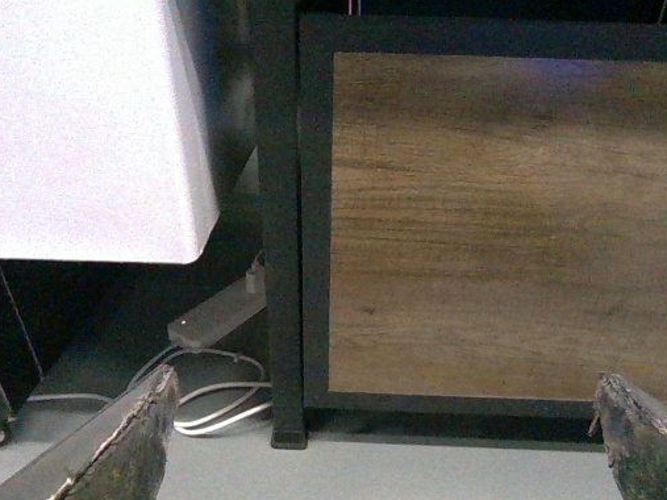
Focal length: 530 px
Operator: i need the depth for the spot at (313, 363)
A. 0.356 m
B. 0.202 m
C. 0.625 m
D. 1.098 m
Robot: C
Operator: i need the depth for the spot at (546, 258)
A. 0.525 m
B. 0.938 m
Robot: A
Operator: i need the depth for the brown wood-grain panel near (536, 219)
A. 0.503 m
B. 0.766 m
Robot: A
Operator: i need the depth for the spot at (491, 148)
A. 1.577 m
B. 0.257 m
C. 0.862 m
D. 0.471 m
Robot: D
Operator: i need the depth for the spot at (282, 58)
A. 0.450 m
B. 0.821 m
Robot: A
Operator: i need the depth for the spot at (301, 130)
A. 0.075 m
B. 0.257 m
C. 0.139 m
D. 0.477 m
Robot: D
